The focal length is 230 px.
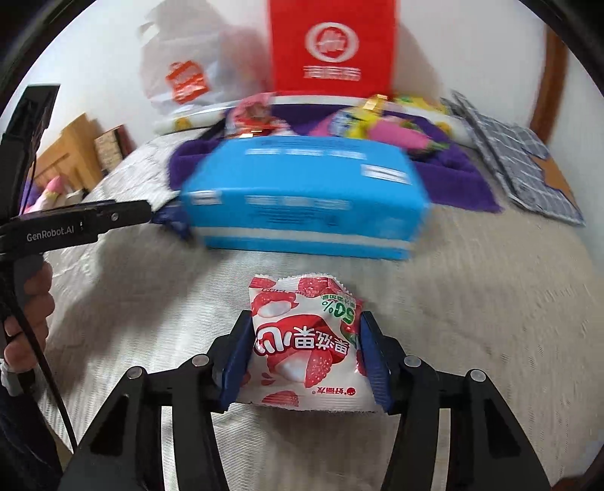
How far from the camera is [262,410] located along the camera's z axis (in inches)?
4.01

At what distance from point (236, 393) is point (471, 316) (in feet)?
0.504

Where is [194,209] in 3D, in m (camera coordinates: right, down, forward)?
(-0.075, -0.032, 0.140)

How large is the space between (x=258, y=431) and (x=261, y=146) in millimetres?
183

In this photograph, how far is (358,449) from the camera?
0.087 m

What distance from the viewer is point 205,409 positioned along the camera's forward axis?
2.13 inches

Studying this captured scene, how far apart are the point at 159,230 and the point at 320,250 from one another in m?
0.155

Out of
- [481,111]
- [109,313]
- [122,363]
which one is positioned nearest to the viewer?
[122,363]

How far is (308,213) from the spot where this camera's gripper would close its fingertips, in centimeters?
6.3

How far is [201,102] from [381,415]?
0.531 m

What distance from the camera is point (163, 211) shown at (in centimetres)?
18.8

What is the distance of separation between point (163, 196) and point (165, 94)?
1.061 feet

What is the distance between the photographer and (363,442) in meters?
0.089

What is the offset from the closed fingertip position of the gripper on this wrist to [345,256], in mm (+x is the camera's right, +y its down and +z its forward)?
(27, -37, 35)

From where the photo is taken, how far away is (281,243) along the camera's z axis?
16.1 centimetres

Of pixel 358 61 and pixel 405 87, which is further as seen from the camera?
pixel 405 87

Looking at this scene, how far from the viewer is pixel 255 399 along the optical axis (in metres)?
0.085

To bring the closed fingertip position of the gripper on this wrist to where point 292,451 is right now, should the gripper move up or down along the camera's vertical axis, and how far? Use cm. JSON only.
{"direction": "down", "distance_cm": 6.2}

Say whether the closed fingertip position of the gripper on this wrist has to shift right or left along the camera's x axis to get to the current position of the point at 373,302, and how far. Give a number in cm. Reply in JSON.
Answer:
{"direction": "right", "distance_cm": 4.1}

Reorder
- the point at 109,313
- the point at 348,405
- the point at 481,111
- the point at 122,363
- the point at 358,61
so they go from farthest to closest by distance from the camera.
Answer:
the point at 481,111, the point at 358,61, the point at 109,313, the point at 122,363, the point at 348,405

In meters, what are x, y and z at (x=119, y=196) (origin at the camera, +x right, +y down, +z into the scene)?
(-0.266, -0.086, 0.244)

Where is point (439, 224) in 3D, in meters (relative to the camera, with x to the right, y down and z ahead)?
(0.124, -0.031, 0.191)

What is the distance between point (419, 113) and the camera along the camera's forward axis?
318 millimetres

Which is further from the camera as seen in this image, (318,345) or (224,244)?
(224,244)

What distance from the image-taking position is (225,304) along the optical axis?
0.142 m

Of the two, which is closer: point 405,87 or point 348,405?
point 348,405

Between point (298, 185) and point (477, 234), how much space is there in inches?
7.15
